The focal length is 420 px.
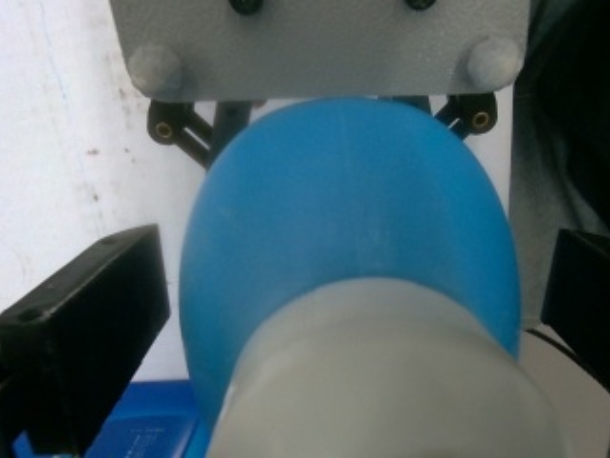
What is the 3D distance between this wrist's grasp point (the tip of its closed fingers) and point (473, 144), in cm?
20.9

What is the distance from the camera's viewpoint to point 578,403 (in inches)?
39.15

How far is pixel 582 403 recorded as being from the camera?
99.4 centimetres

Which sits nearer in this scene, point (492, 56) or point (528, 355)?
point (492, 56)

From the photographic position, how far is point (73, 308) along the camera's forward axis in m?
0.083

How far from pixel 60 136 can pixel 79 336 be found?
248mm

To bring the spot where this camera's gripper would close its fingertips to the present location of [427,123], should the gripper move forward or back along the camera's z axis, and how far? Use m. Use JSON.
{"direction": "back", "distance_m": 0.030}

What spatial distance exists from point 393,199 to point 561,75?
342mm

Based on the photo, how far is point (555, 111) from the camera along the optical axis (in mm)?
348

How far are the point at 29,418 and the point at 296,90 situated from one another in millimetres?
89

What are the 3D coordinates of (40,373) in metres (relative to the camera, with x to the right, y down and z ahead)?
(-0.049, 0.027, 0.077)

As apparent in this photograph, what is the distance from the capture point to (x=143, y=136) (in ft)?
0.928

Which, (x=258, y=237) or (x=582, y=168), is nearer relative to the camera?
(x=258, y=237)

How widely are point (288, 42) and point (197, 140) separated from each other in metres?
0.052

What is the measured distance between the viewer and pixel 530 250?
39.0cm

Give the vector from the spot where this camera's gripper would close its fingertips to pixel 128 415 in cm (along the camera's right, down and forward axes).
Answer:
(-13.9, 12.6, 18.5)

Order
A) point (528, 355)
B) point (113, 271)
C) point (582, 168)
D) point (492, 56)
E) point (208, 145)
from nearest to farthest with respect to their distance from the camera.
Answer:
point (492, 56) → point (113, 271) → point (208, 145) → point (582, 168) → point (528, 355)

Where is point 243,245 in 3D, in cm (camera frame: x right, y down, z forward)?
(-1.3, 0.4, 9.1)

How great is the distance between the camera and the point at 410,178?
8.9cm

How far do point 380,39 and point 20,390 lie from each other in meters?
0.094

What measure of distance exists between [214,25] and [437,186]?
5.5 centimetres

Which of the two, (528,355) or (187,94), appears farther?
(528,355)

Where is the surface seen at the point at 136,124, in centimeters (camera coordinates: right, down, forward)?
(-11.4, -7.0, 28.1)

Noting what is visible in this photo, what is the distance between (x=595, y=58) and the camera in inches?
12.50

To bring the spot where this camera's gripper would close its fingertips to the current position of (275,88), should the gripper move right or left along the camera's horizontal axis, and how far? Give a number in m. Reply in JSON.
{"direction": "left", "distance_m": 0.018}

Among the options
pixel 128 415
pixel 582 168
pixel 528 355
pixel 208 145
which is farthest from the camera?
pixel 528 355

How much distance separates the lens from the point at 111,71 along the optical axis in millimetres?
272
